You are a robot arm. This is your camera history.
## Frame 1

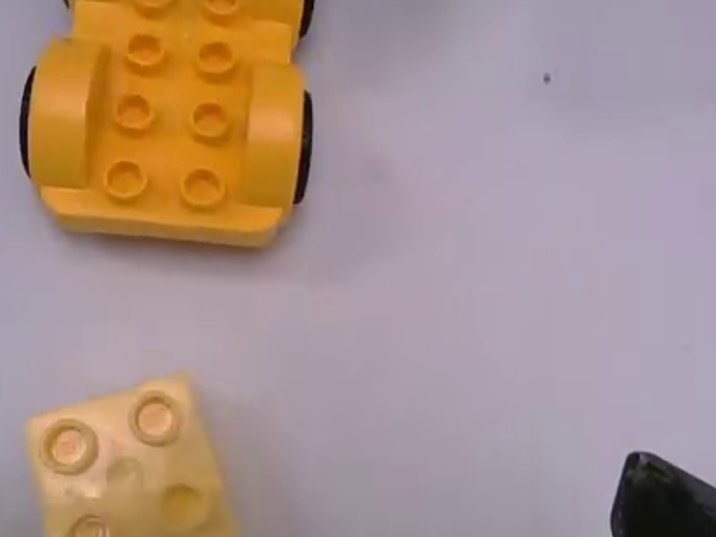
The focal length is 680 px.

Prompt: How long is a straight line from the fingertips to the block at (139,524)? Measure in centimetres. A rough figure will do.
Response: 4 cm.

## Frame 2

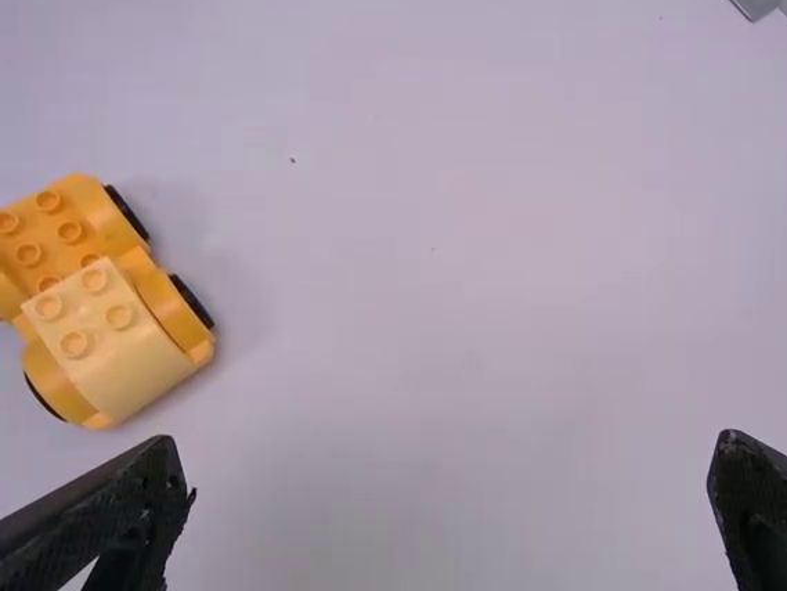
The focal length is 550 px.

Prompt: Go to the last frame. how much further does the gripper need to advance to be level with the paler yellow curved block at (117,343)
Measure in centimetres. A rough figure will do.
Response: 8 cm.

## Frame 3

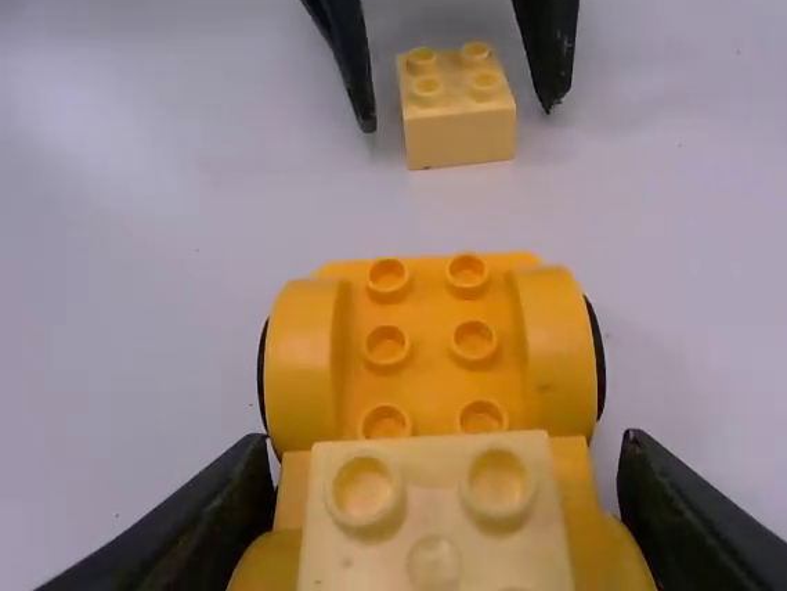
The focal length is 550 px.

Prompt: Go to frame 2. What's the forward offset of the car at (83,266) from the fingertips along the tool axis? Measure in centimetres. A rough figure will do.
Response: 11 cm.

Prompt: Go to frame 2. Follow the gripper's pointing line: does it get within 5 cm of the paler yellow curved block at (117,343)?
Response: No.

